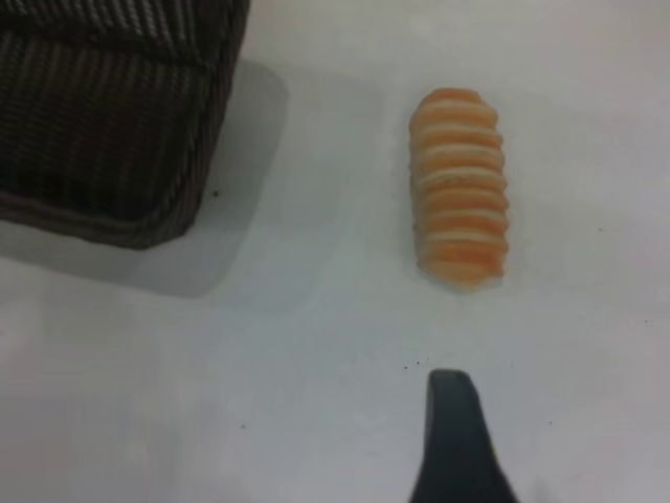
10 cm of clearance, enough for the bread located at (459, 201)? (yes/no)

yes

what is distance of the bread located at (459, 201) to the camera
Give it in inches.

Looking through the camera, the bread located at (459, 201) is about 16.4 in away.

